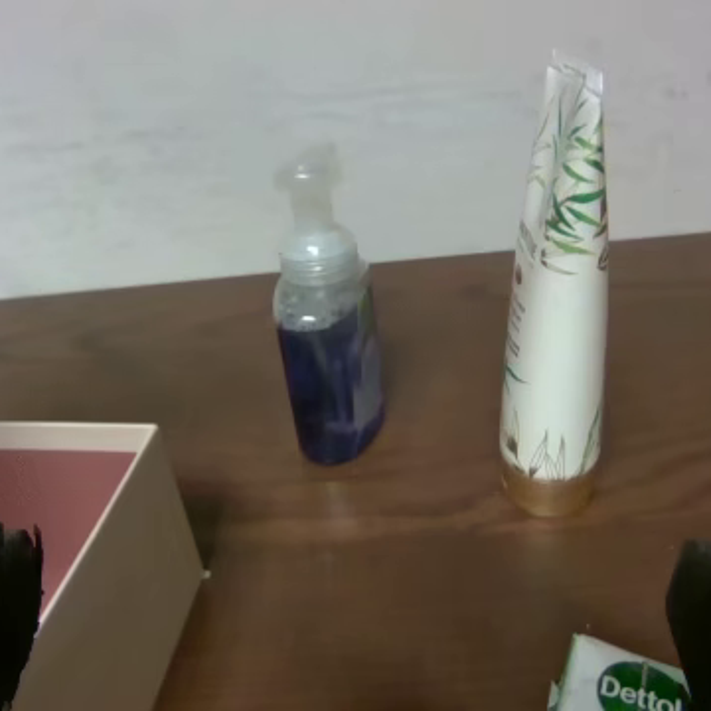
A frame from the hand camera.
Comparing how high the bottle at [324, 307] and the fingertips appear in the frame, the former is higher.
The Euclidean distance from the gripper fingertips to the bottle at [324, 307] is 0.24 metres.
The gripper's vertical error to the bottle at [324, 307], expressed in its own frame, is 0.04 metres down.
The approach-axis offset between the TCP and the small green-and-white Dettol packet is 0.08 metres.
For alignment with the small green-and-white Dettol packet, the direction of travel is right.
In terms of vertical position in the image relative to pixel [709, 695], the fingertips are further up.
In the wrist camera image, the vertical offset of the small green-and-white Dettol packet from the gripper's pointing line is 0.12 metres down.
